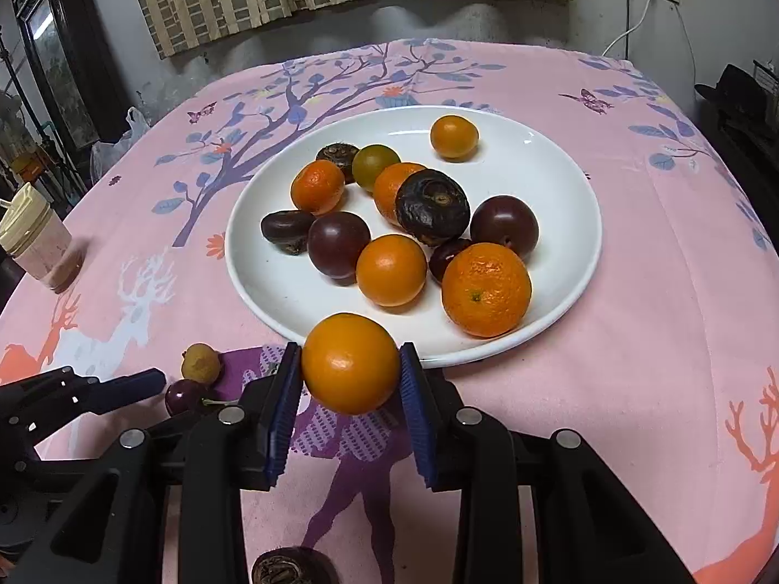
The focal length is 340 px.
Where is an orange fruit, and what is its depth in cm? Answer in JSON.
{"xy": [350, 362], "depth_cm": 10.8}
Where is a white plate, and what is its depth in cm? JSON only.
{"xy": [565, 168], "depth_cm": 20.6}
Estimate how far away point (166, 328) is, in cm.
22.5
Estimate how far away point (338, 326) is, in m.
0.12
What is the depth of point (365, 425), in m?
0.15
